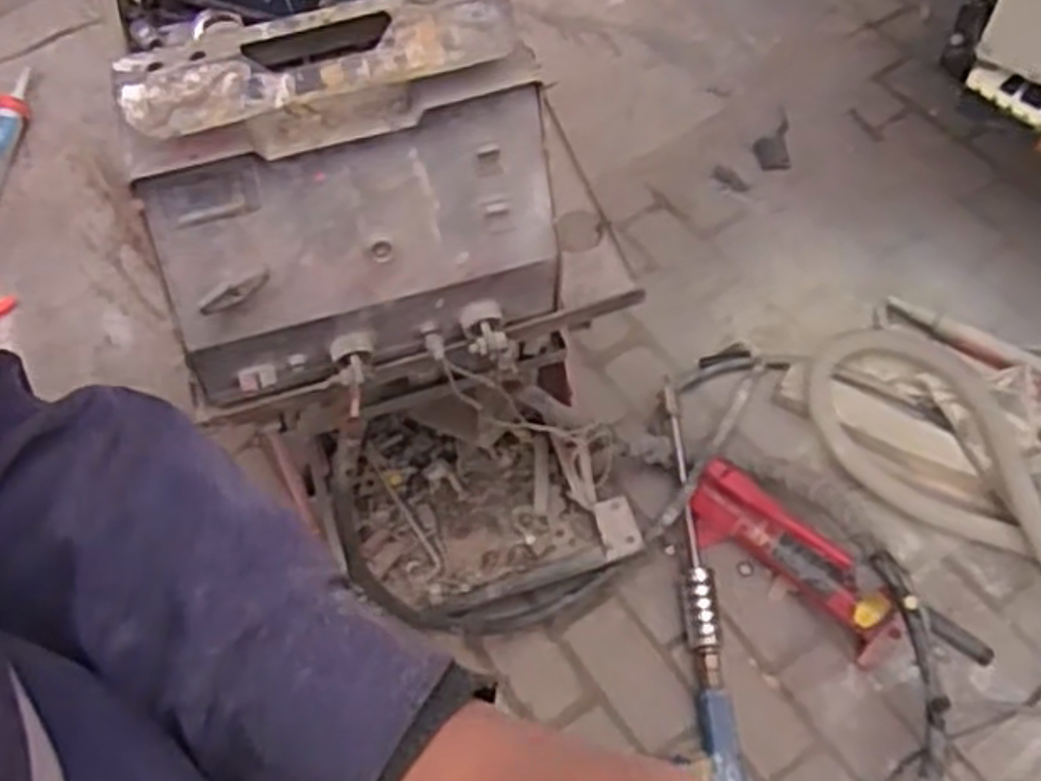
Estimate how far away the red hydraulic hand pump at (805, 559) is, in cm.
137.5
